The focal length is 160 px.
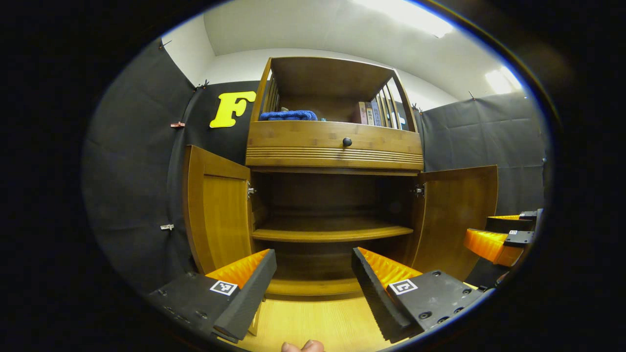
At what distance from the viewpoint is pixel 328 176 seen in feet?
2.480

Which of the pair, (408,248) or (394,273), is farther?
(408,248)

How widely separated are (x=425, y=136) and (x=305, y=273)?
4.730 feet

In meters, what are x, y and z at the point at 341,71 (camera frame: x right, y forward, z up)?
(0.138, 0.579, 0.593)

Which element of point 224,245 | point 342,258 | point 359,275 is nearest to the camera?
point 359,275

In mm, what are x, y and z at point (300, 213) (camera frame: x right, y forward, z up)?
(-60, 732, -188)

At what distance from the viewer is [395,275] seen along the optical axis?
0.255 feet

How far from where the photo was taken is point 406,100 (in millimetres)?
472

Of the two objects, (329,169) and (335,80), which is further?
(335,80)

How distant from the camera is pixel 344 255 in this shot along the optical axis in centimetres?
76.1

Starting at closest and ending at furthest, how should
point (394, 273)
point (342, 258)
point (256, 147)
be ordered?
point (394, 273) → point (256, 147) → point (342, 258)

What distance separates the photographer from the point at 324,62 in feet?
1.687

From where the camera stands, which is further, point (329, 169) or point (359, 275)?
point (329, 169)

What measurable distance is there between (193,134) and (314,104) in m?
0.809

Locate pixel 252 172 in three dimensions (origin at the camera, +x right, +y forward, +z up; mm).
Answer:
(-177, 433, 23)

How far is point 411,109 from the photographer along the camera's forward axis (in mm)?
460

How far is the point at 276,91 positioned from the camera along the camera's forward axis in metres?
0.705

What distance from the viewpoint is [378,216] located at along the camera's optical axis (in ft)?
2.184

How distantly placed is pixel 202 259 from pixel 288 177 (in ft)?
2.021

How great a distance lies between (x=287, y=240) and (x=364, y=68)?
0.855m

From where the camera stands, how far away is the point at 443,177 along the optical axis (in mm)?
311

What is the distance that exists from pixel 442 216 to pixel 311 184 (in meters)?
0.577

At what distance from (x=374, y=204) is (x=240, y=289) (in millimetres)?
801
